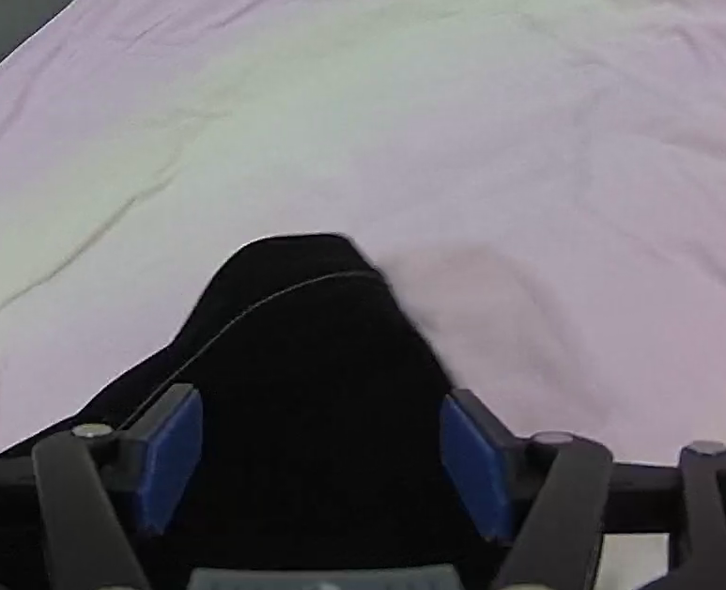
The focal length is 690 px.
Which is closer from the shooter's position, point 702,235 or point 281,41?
point 702,235

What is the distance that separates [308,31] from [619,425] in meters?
0.384

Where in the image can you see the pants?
(315, 355)

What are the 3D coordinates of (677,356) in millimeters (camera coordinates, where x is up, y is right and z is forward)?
(-28, 134, 269)

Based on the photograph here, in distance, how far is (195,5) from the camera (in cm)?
59.5

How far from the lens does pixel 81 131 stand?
57.7 cm

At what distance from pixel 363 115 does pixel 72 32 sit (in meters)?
0.471

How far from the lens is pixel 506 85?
40.0 cm

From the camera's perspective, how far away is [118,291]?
0.446m

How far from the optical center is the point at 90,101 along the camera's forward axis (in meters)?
0.599

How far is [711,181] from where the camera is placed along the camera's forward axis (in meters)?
0.306

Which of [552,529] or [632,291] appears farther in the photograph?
[632,291]

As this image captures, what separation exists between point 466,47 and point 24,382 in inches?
15.11

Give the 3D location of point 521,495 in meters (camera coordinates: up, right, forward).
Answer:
(-0.028, 0.022, 0.090)

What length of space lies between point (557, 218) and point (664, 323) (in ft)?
0.270

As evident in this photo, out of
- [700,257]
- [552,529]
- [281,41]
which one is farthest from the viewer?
[281,41]

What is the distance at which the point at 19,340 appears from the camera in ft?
1.533

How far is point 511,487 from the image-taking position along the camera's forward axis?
0.092 metres
